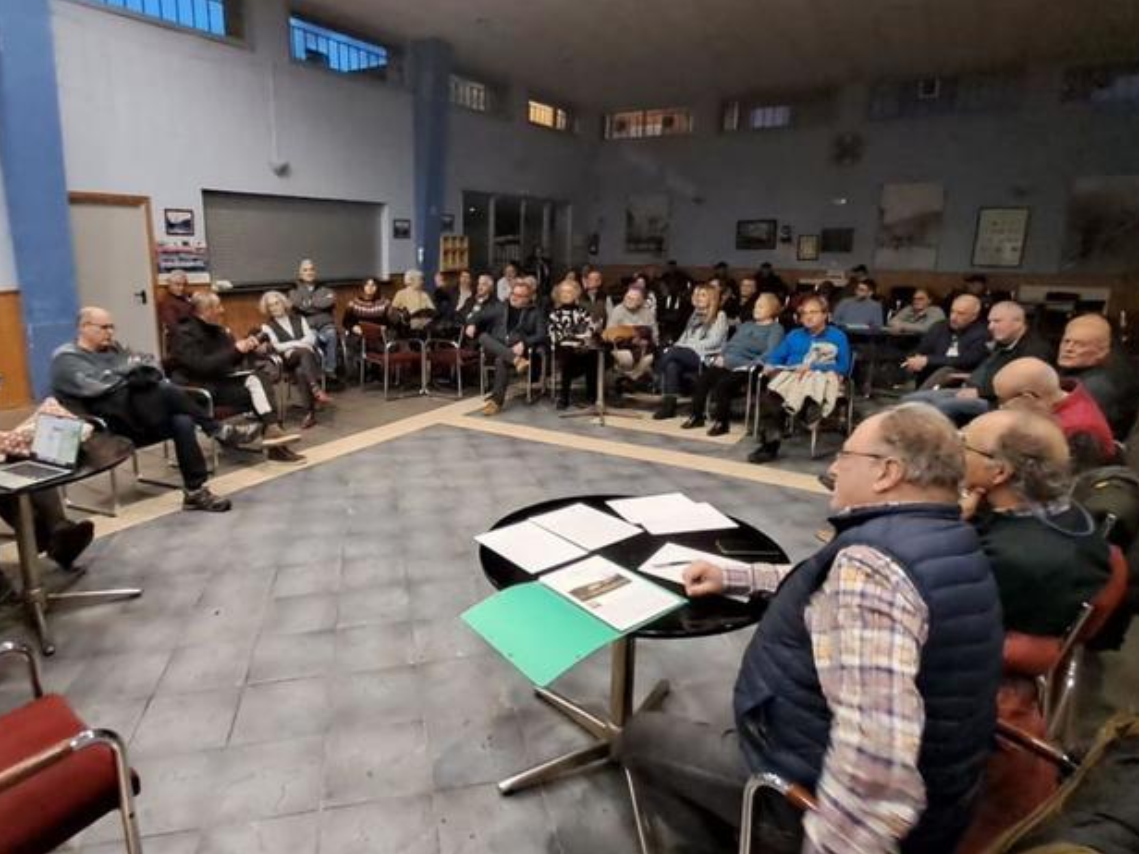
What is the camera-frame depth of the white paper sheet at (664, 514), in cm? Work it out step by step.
Edges: (606, 502), (737, 525)
Real size across the line of sight ≈ 39.8 cm
Size in the image = √((737 - 606)² + (525 - 502)²) = 133 px
Focal length ≈ 700 px
Depth = focal length · real size / size in the image = 700 · 39.8 / 133 = 209.5 cm
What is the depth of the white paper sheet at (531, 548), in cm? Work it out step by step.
Edges: (475, 538), (587, 553)
Real size across the line of sight ≈ 30.8 cm
Size in the image = √((587 - 475)² + (553 - 538)²) = 113 px
Depth = focal length · real size / size in the image = 700 · 30.8 / 113 = 190.8 cm
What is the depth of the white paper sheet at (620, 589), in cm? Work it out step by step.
Edges: (538, 580), (685, 602)
Real size across the line of sight ≈ 34.6 cm
Size in the image = √((685 - 538)² + (602 - 580)²) = 149 px
Depth = focal length · real size / size in the image = 700 · 34.6 / 149 = 162.6 cm
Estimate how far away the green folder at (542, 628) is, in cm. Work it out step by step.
Edges: (460, 617), (623, 635)
Real size across the line of sight ≈ 35.2 cm
Size in the image = √((623 - 460)² + (635 - 617)²) = 164 px
Depth = focal length · real size / size in the image = 700 · 35.2 / 164 = 150.2 cm
